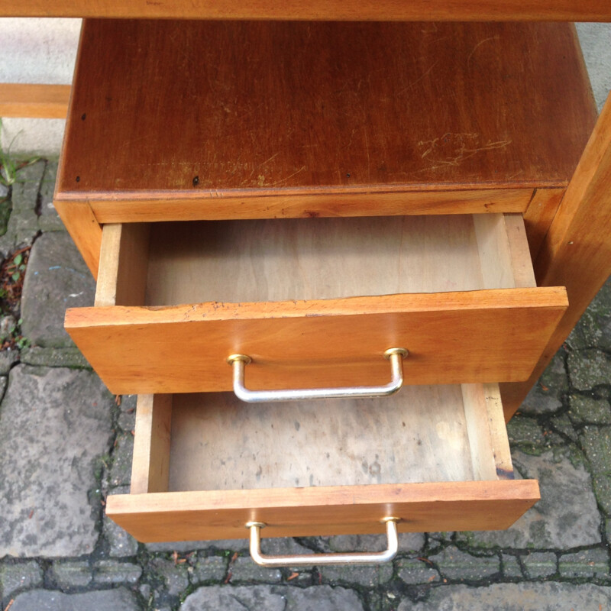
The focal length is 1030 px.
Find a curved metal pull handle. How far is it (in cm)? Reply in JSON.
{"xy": [318, 392], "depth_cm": 72.7}
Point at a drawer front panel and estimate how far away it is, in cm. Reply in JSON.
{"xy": [318, 341], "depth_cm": 72.7}
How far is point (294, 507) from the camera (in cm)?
75.2
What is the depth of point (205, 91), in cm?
79.6
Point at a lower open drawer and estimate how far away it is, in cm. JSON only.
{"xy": [320, 467], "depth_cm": 86.3}
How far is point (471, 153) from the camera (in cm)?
76.5
